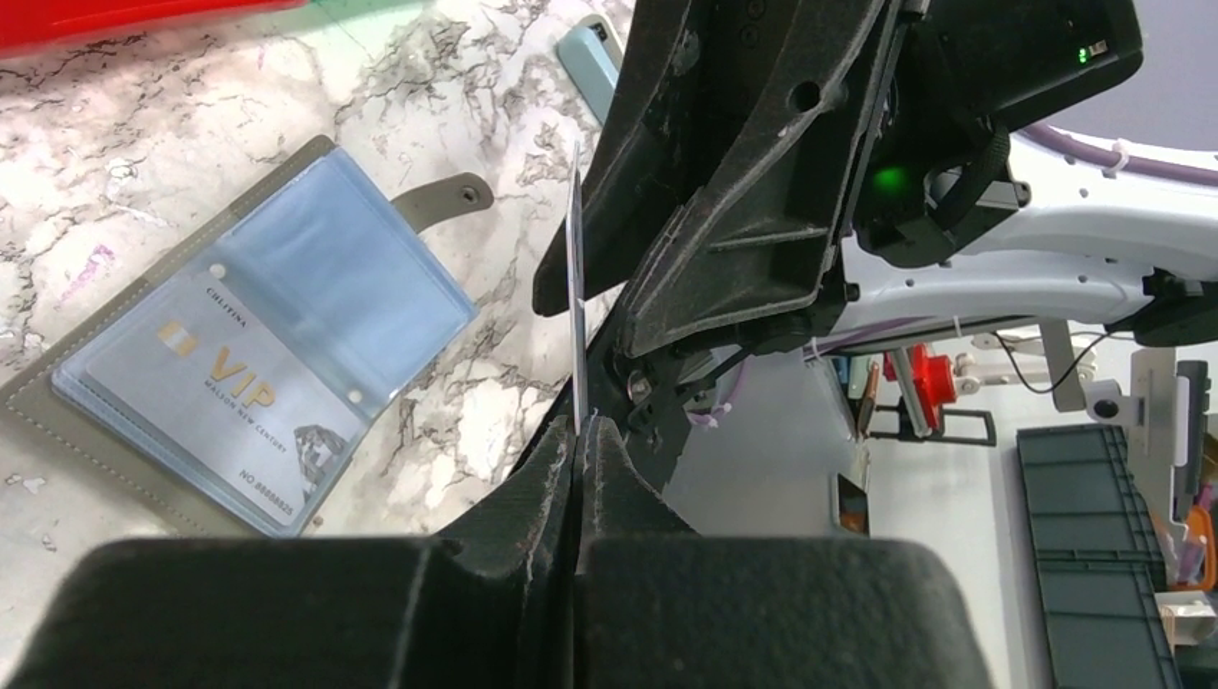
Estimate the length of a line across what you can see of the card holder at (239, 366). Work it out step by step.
Actual size ≈ 13.9 cm
Edge pixels: (125, 481), (421, 242)
Size in the image = √((421 − 125)² + (481 − 242)²) = 380 px
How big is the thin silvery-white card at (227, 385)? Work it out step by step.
Actual size ≈ 8.6 cm
Edge pixels: (141, 319), (333, 467)
Size in the image = √((333 − 141)² + (467 − 319)²) = 242 px
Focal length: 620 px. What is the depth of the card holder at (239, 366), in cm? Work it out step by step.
Depth = focal length × actual size / size in the image = 620 × 13.9 / 380 = 22.7 cm
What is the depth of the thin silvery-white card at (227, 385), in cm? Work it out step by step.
Depth = focal length × actual size / size in the image = 620 × 8.6 / 242 = 22.0 cm
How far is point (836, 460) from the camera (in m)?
0.861
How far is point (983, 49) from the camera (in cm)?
21.6
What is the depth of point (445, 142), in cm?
35.1
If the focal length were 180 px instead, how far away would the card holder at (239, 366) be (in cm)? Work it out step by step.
Depth = focal length × actual size / size in the image = 180 × 13.9 / 380 = 6.6 cm
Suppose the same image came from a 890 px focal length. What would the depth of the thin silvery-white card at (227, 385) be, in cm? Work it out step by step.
Depth = focal length × actual size / size in the image = 890 × 8.6 / 242 = 31.6 cm
